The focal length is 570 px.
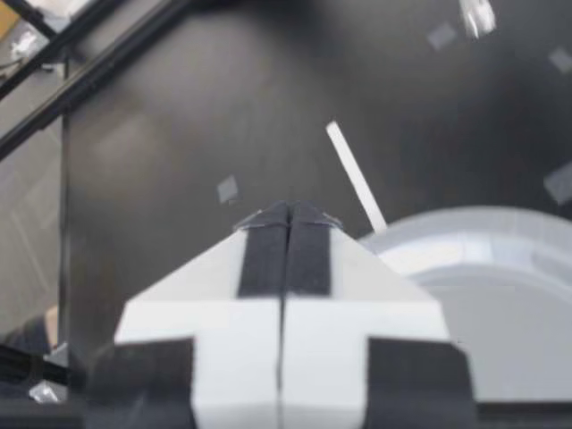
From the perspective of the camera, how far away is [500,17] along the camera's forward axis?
16.49 inches

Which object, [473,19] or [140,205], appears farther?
[140,205]

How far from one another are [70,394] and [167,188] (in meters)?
0.206

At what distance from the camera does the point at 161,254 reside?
50.8 centimetres

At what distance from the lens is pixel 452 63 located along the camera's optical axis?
42.2cm

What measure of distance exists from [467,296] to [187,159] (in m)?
0.326

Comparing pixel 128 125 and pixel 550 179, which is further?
pixel 128 125

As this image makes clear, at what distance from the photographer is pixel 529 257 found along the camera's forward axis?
0.306 m

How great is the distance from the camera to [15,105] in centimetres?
90.9

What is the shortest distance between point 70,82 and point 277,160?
0.432m

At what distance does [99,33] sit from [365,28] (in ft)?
1.686

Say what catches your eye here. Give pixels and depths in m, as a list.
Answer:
- strip [355,177]: 0.422 m
- plate [466,249]: 0.330 m

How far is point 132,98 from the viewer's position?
27.15 inches

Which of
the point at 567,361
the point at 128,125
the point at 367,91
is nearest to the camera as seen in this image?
the point at 567,361

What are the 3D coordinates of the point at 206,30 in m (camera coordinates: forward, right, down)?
(0.667, -0.089, -0.225)

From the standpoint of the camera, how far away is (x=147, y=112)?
65.2 cm

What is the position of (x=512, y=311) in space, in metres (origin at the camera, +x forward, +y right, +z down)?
(0.304, 0.123, 0.048)

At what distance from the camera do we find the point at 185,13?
0.722 meters
